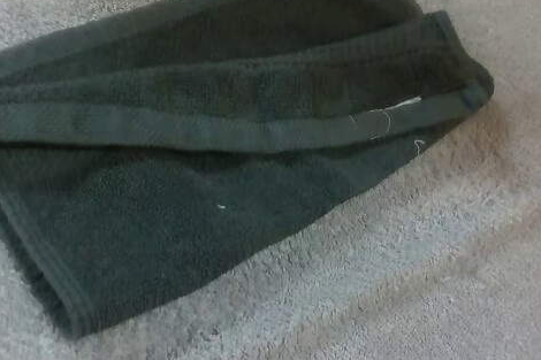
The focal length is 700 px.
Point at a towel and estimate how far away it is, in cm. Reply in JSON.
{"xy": [139, 147], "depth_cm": 30.7}
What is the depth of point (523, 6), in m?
0.467
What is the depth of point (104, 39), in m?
0.314
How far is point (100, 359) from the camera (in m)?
0.273
